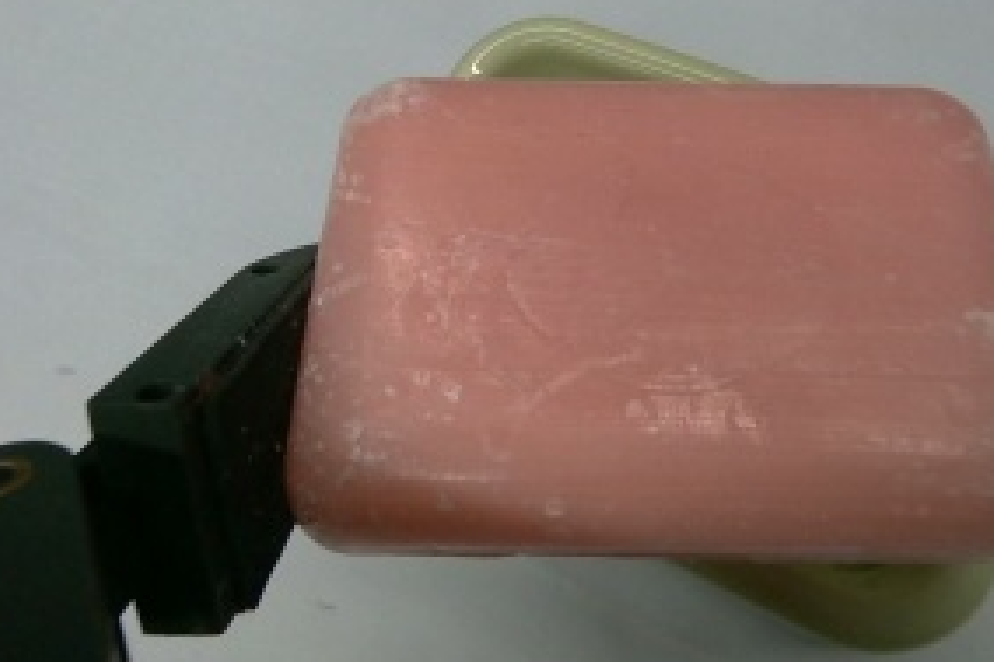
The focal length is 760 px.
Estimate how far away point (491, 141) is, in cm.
8.3
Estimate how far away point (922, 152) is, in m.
0.081
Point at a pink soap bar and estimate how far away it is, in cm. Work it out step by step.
Pixel: (670, 348)
Edges: (677, 553), (686, 84)
Span in the image = sqrt((686 - 677)^2 + (553 - 84)^2) = 469 px
Actual span ≈ 4.9 cm
Distance = focal length * actual span / span in the image = 760 * 4.9 / 469 = 7.9 cm
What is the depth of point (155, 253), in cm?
18.8
